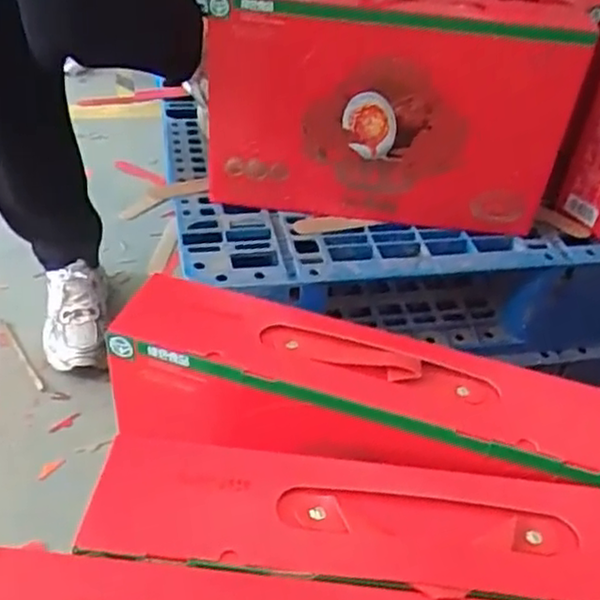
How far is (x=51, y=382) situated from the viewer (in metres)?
1.08

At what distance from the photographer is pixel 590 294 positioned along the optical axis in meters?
0.90

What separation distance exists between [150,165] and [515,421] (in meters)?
1.22

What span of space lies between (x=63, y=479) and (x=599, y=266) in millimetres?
749

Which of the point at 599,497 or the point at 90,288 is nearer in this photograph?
the point at 599,497

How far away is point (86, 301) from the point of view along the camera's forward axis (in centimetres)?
109.4

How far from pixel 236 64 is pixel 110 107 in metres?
1.07

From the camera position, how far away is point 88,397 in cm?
105.4

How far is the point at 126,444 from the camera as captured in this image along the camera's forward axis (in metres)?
0.47

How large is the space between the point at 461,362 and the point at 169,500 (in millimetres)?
252

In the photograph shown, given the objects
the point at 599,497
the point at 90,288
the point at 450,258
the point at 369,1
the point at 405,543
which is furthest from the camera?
the point at 90,288

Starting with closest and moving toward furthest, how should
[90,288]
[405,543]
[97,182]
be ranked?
[405,543] → [90,288] → [97,182]

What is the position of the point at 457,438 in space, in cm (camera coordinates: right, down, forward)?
(11.3, 9.9, 49.7)

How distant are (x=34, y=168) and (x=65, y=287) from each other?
0.649 ft

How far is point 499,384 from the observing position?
1.737 feet

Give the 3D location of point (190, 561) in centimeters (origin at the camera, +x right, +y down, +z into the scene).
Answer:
(-6.5, 15.4, 40.8)

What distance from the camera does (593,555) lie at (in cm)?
42.8

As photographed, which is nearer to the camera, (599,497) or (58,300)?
(599,497)

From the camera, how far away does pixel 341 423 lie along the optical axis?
543 mm

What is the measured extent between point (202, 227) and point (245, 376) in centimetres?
39.9

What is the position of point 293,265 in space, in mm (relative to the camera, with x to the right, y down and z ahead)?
(-8, -41, 825)

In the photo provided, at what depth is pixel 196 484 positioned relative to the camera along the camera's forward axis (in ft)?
1.46

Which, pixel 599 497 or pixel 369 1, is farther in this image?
pixel 369 1
